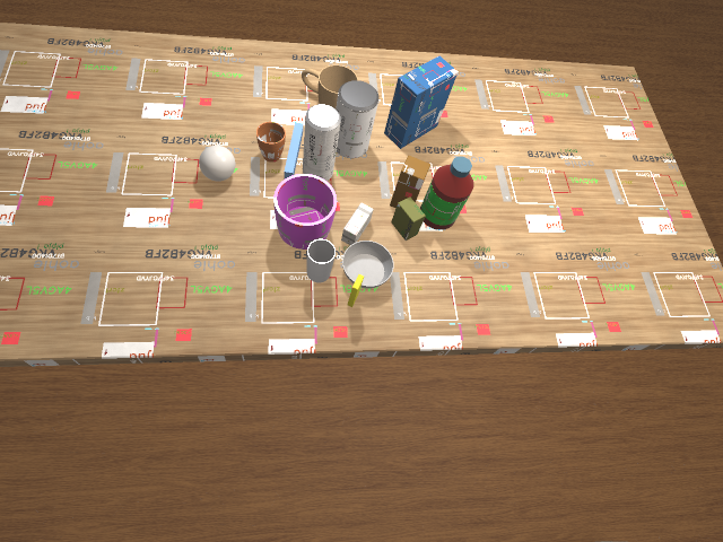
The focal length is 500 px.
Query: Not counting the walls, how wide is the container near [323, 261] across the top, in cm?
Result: roughly 3.8 cm
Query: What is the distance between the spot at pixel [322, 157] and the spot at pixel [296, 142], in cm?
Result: roughly 9.2 cm
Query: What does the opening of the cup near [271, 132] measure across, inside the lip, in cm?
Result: roughly 4.4 cm
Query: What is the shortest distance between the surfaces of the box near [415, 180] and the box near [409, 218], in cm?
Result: roughly 1.0 cm
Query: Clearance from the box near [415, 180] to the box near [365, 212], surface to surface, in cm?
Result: roughly 4.7 cm
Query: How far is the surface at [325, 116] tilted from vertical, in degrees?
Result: roughly 90 deg
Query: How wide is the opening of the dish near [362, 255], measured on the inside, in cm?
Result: roughly 7.7 cm
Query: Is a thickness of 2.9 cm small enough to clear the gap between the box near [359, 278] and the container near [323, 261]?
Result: yes
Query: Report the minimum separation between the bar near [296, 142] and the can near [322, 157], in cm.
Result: roughly 1.2 cm
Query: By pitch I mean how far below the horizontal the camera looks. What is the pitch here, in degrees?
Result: roughly 62 deg
